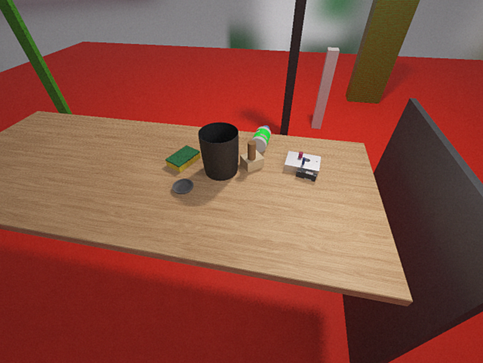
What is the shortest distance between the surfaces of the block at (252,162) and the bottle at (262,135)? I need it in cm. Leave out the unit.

3.9

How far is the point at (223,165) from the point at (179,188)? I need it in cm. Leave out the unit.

16.1

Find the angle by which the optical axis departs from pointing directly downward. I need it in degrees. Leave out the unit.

47

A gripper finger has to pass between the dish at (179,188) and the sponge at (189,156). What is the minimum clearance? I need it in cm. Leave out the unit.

4.9

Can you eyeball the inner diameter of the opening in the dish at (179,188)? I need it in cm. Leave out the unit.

5.9

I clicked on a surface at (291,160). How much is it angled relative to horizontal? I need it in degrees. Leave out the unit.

0

